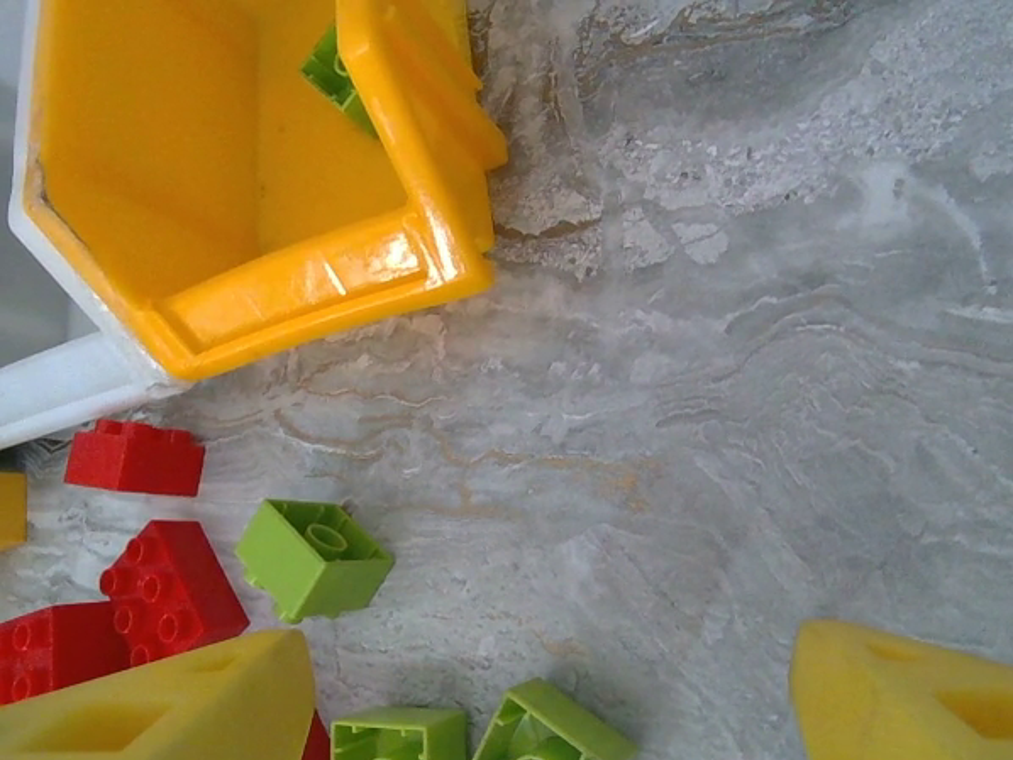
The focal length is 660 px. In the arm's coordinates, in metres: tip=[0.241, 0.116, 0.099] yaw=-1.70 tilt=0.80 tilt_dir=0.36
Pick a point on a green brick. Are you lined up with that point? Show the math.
Green brick: pixel (397, 757)
Where the gripper would land if lowered straight down: (697, 617)
Gap right in the picture ≈ -0.076 m
Gap up in the picture ≈ -0.035 m
Picture right, in the arm's axes = (cos(yaw), sin(yaw)) = (cos(-1.70), sin(-1.70)) = (-0.129, -0.992)
Picture up, in the arm's axes = (-sin(yaw), cos(yaw)) = (0.992, -0.129)
Move = gap right × picture right + gap up × picture up = -0.076 × (-0.129, -0.992) + (-0.035) × (0.992, -0.129) = (-0.025, 0.080) m
Target = tip + move = (0.241, 0.116) + (-0.025, 0.080) = (0.216, 0.196) m
Distance to move = √((-0.025)² + 0.080²) = 0.084 m
Lined up (within 0.02 m)? 0.084 ≥ 0.02, so no
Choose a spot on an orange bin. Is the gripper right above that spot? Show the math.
Orange bin: pixel (227, 212)
Where the gripper would land if lowered straight down: (697, 617)
Gap right in the picture ≈ -0.157 m
Gap up in the picture ≈ 0.144 m
Picture right, in the arm's axes = (cos(yaw), sin(yaw)) = (cos(-1.70), sin(-1.70)) = (-0.129, -0.992)
Picture up, in the arm's axes = (-sin(yaw), cos(yaw)) = (0.992, -0.129)
Move = gap right × picture right + gap up × picture up = -0.157 × (-0.129, -0.992) + 0.144 × (0.992, -0.129) = (0.163, 0.137) m
Target = tip + move = (0.241, 0.116) + (0.163, 0.137) = (0.404, 0.253) m
Distance to move = √(0.163² + 0.137²) = 0.213 m
Lined up (within 0.02 m)? 0.213 ≥ 0.02, so no
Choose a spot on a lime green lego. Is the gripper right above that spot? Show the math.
Lime green lego: pixel (302, 550)
Where the gripper would land if lowered straight down: (697, 617)
Gap right in the picture ≈ -0.101 m
Gap up in the picture ≈ 0.019 m
Picture right, in the arm's axes = (cos(yaw), sin(yaw)) = (cos(-1.70), sin(-1.70)) = (-0.129, -0.992)
Picture up, in the arm's axes = (-sin(yaw), cos(yaw)) = (0.992, -0.129)
Move = gap right × picture right + gap up × picture up = -0.101 × (-0.129, -0.992) + 0.019 × (0.992, -0.129) = (0.032, 0.098) m
Target = tip + move = (0.241, 0.116) + (0.032, 0.098) = (0.273, 0.214) m
Distance to move = √(0.032² + 0.098²) = 0.103 m
Lined up (within 0.02 m)? 0.103 ≥ 0.02, so no
